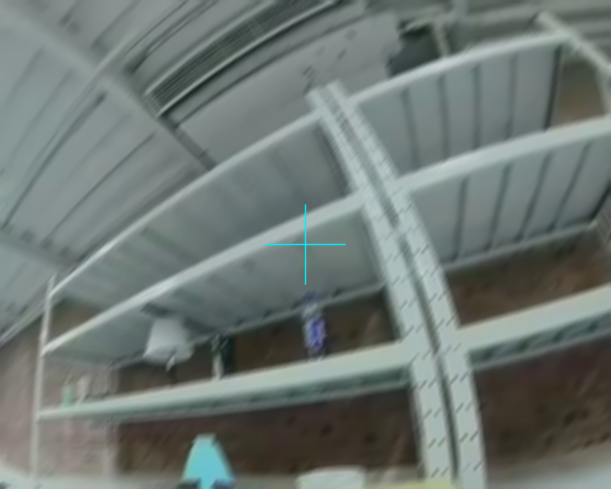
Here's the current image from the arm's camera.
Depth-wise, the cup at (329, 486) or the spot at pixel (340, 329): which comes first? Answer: The cup at (329, 486) is closer to the camera.
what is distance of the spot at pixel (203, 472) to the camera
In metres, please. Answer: The depth is 0.26 metres.
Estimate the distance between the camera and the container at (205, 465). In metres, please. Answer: Approximately 0.27 metres.
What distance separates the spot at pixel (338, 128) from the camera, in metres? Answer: Somewhere near 1.01 metres.
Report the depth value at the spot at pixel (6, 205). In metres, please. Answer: 1.76 metres from the camera.
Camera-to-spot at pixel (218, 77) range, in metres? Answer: I'd say 1.62 metres.
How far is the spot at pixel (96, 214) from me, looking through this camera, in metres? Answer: Approximately 2.31 metres.
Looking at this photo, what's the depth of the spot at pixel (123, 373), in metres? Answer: It's roughly 1.68 metres from the lens.
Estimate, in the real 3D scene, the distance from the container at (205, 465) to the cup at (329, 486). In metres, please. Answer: It's about 0.16 metres.
